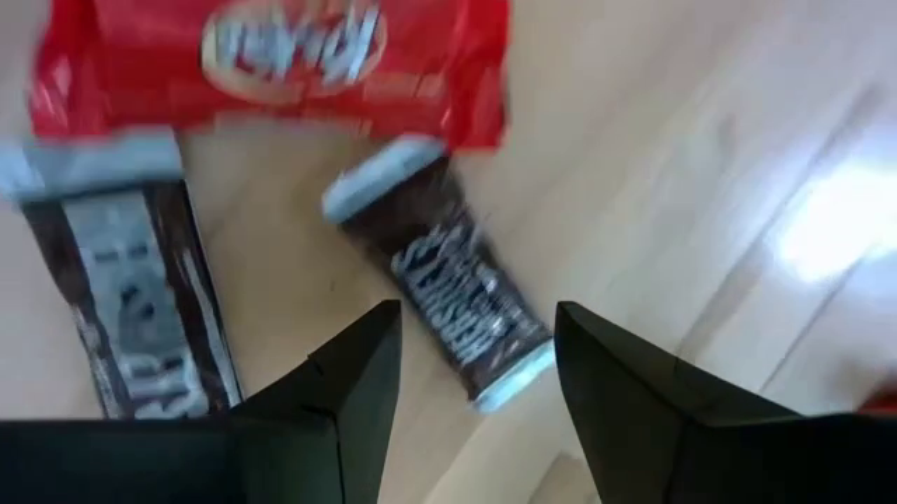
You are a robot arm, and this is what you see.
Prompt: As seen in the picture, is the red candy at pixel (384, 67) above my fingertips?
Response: Yes

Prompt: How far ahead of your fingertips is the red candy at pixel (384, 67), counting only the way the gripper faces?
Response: About 0.6 cm

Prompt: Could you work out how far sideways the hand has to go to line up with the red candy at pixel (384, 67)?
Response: 2.4 cm to the left

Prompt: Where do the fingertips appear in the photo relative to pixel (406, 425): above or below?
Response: Above

